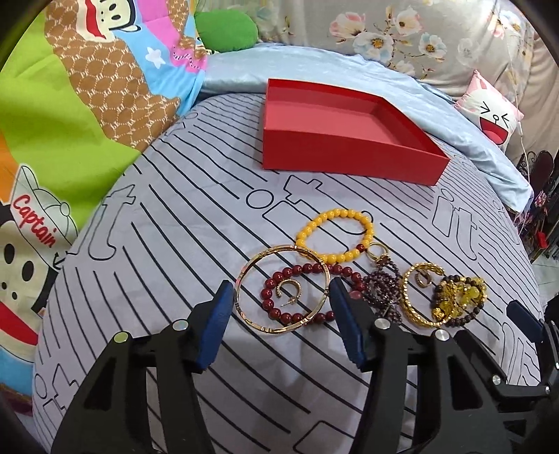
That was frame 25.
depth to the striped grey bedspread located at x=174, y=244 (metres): 0.161
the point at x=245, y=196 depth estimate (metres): 0.200
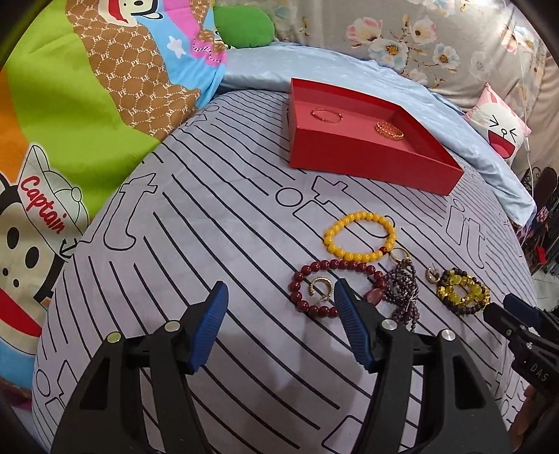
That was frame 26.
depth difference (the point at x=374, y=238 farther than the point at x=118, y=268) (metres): 0.052
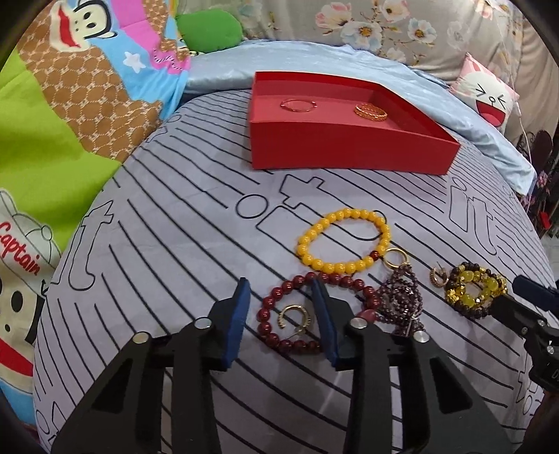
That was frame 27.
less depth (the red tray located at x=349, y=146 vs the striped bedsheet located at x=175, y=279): striped bedsheet
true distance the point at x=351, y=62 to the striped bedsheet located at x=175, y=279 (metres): 0.831
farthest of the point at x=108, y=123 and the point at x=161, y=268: point at x=108, y=123
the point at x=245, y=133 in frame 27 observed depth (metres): 0.244
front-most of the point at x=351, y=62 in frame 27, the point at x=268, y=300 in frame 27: point at x=268, y=300 in frame 27
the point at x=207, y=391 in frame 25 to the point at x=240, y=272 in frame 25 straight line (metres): 0.088
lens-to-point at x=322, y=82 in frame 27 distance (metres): 0.324
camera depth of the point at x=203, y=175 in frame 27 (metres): 0.191
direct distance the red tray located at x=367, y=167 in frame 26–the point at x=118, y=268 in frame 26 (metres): 0.263
